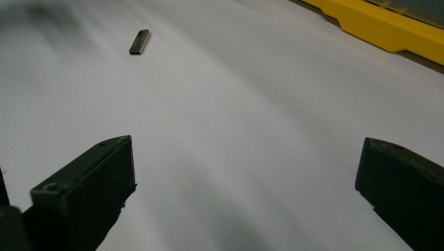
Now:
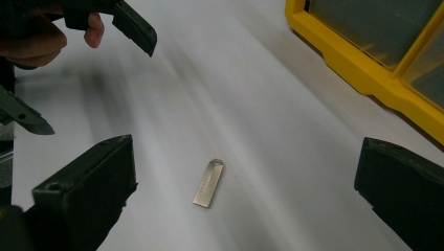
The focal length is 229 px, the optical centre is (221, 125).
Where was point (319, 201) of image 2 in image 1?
[217, 38]
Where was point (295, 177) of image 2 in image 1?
[202, 30]
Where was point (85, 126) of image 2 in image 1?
[37, 37]
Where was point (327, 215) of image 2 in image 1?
[222, 43]
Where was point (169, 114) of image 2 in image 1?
[107, 19]
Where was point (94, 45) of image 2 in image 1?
moved
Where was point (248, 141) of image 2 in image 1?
[169, 21]
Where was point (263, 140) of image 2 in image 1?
[179, 18]
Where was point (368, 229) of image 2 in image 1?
[247, 43]
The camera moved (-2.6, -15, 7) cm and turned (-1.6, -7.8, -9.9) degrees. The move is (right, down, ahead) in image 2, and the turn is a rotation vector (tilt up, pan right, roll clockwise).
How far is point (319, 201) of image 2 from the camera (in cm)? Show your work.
Same point in image 1: (217, 38)
Lens distortion: small
With the camera's turn undone = (217, 38) rotated by (1.6, 7.8, 9.9) degrees = (264, 33)
Parallax in y = 33 - 201 = -168 px
Pixels from centre = 33 - 125 = -92 px
Depth = (focal length * move down - pixels from centre * move ahead) / parallax = (229 * (-15) - (-92) * 7) / (-168) = (-3435 - (-644)) / (-168) = -2791 / (-168) = 16.6 cm
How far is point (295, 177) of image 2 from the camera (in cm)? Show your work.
Same point in image 1: (202, 30)
Lens distortion: small
With the camera's turn undone = (202, 30) rotated by (1.6, 7.8, 9.9) degrees = (250, 23)
Parallax in y = 23 - 177 = -154 px
Pixels from centre = 23 - 125 = -102 px
Depth = (focal length * move down - pixels from centre * move ahead) / parallax = (229 * (-15) - (-102) * 7) / (-154) = (-3435 - (-714)) / (-154) = -2721 / (-154) = 17.7 cm
